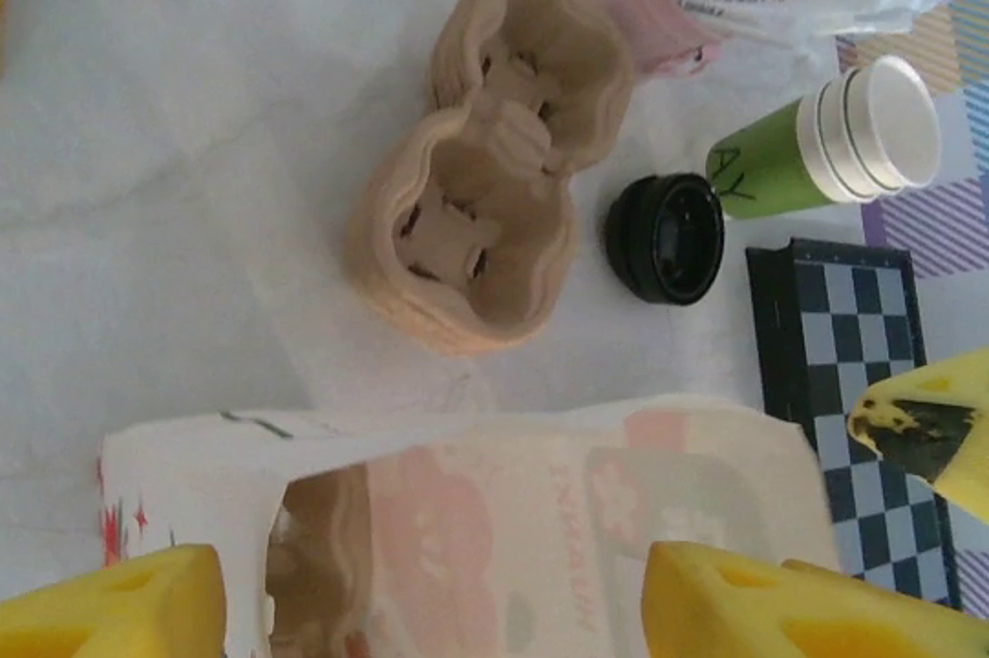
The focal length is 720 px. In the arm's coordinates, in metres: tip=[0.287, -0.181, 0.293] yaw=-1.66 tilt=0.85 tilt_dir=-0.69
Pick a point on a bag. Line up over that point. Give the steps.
Bag: at (474, 543)
Where the gripper would land: (104, 502)
Gap right in the image ≈ 0.107 m
Gap up in the image ≈ -0.013 m
Image right, in the arm's axes = (cos(yaw), sin(yaw)) = (cos(-1.66), sin(-1.66)) = (-0.089, -0.996)
Image up, in the arm's axes = (-sin(yaw), cos(yaw)) = (0.996, -0.089)
Move = gap right × image right + gap up × image up = 0.107 × (-0.089, -0.996) + (-0.013) × (0.996, -0.089) = (-0.022, -0.105) m
Goal = tip + move = (0.287, -0.181) + (-0.022, -0.105) = (0.265, -0.286) m
Distance to move = √((-0.022)² + (-0.105)²) = 0.107 m
Lined up before moving (within 0.02 m)? 0.107 ≥ 0.02, so no
